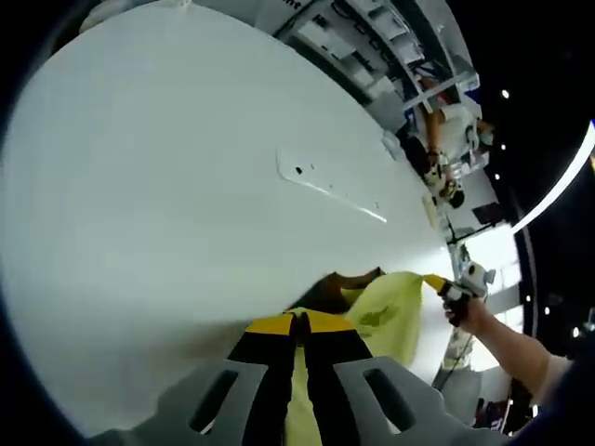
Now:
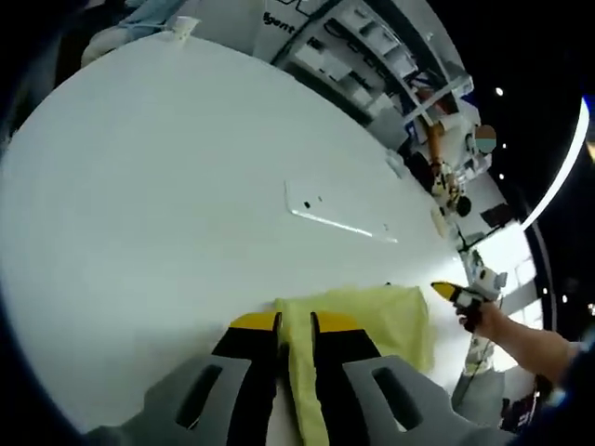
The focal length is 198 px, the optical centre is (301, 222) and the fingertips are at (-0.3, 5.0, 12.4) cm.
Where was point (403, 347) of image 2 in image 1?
[387, 338]
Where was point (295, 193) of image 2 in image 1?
[286, 158]
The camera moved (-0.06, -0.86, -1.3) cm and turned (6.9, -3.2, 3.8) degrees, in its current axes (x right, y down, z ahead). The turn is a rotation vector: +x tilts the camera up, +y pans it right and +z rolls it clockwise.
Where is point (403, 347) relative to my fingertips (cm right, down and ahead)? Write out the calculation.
In image 1: (387, 338)
Lens distortion: too large to triangulate
Depth ≈ 22.9 cm
Right of the camera ≈ 15.6 cm
Down from the camera ≈ 19.3 cm
From the fingertips = (right, down, depth) - fingertips = (15.6, 19.3, 22.9) - (-0.3, 5.0, 12.4) = (15.9, 14.3, 10.5) cm
Is that point where the fingertips would close? no
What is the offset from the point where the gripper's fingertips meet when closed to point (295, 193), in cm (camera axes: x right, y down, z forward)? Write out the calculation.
In image 1: (286, 158)
Lens distortion: small
Without the rotation = (286, 158) rotated by (-6.9, 3.2, -3.8) degrees = (294, 184)
Shift in y = 184 - 193 = -9 px, too small to triangulate
Depth ≈ 26.5 cm
Right of the camera = (x - centre x) × depth / focal length = (295 - 301) × 26.5 / 198 = -0.8 cm
Down from the camera = (y - centre y) × depth / focal length = (193 - 222) × 26.5 / 198 = -3.9 cm
From the fingertips = (right, down, depth) - fingertips = (-0.8, -3.9, 26.5) - (-0.3, 5.0, 12.4) = (-0.5, -8.9, 14.1) cm
Is that point where the fingertips would close? no
